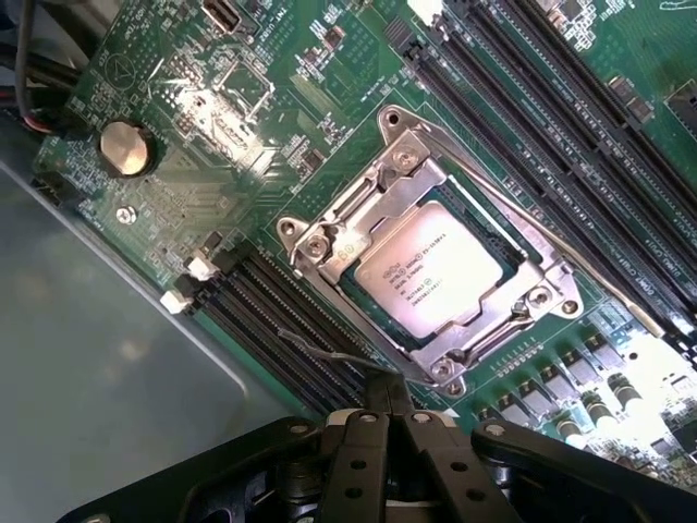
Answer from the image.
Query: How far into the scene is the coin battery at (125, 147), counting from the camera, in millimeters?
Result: 161 mm
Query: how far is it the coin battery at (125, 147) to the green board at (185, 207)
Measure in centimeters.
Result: 3.0 cm
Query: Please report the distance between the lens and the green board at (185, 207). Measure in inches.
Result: 6.7 in
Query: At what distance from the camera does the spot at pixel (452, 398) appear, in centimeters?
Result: 17.7 cm
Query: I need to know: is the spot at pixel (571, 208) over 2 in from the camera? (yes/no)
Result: yes
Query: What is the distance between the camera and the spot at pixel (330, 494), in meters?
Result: 0.075 m
